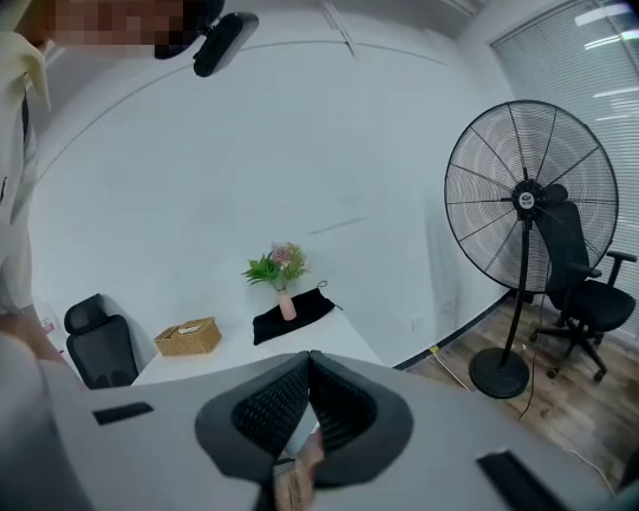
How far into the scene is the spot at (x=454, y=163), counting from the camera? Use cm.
64.6 centimetres

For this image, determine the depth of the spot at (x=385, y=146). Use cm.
81.5 centimetres

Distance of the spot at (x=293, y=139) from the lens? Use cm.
72.1 centimetres

